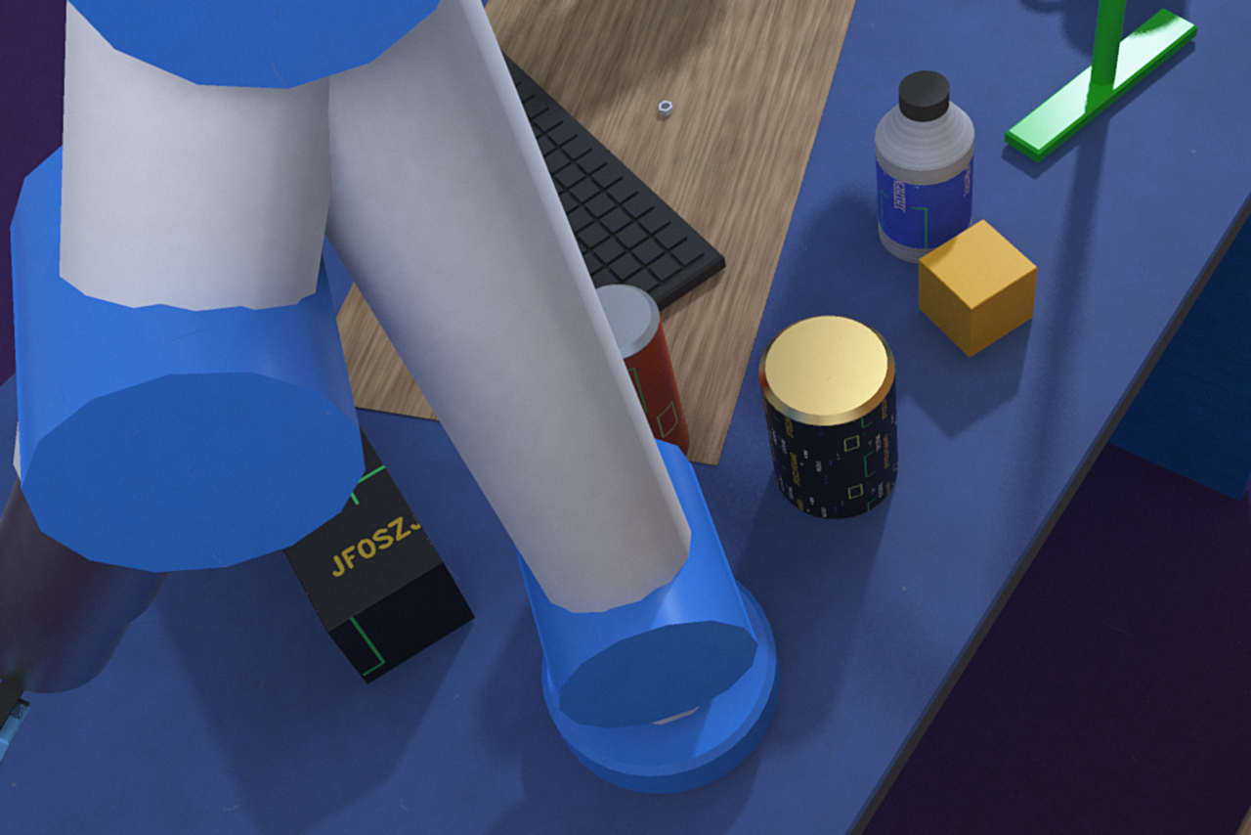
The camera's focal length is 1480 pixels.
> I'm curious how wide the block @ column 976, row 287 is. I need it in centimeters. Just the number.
7.0
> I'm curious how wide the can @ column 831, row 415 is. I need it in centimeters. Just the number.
7.0
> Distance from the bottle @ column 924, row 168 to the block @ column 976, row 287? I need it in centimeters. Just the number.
7.9
